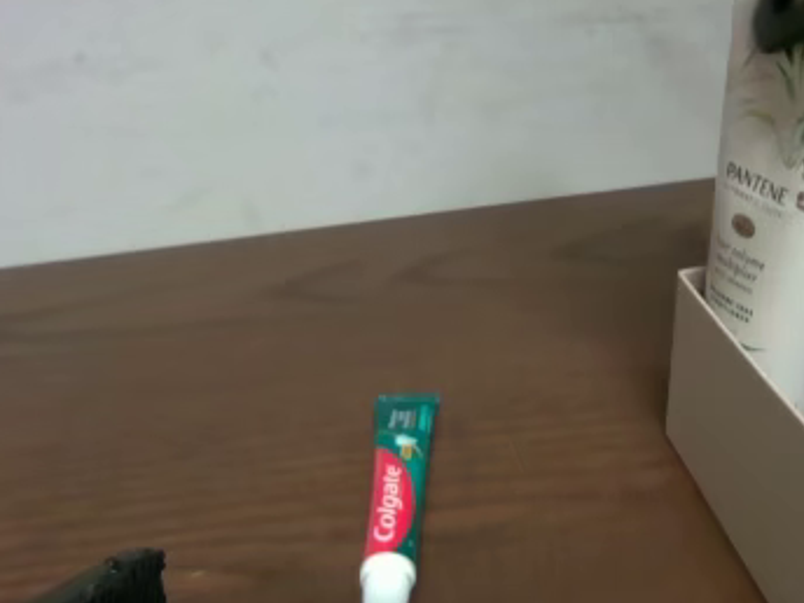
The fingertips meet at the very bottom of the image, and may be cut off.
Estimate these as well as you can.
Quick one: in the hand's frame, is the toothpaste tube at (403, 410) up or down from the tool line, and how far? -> 143 millimetres down.
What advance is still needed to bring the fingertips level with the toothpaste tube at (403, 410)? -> About 257 millimetres.
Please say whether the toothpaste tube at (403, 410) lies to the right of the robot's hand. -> No.
